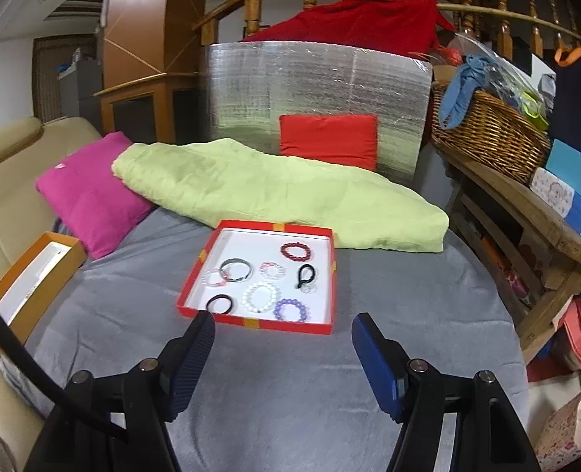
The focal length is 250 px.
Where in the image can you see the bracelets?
(263, 295)

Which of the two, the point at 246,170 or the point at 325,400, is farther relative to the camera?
the point at 246,170

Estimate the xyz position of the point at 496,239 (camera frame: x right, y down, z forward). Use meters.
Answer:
(0.775, 0.001, 0.715)

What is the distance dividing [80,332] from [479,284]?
0.889 metres

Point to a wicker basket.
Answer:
(490,131)

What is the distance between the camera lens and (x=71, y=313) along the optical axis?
357 millimetres

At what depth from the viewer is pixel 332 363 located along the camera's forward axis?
1.121 ft

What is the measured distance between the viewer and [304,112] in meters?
1.005

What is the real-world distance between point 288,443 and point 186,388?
0.269 m

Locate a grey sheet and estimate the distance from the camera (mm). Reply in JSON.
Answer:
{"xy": [277, 390], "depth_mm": 303}

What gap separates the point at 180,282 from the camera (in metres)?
0.465

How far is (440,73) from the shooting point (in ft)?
2.024

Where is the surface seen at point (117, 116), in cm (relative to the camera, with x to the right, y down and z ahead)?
(-80.8, -58.1, 88.9)

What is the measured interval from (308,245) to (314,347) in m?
0.253

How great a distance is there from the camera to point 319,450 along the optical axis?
233 mm

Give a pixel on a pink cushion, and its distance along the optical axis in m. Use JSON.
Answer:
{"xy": [88, 197], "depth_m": 0.515}

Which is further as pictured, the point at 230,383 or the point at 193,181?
the point at 193,181

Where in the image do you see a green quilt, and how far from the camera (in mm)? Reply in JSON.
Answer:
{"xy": [277, 197], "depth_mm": 604}

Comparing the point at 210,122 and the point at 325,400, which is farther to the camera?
the point at 210,122

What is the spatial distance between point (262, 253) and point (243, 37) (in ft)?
3.497

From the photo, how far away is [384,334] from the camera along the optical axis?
39.0 centimetres

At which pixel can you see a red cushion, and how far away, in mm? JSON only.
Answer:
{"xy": [328, 137], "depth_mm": 964}

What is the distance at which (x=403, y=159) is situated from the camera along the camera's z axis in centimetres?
100.0
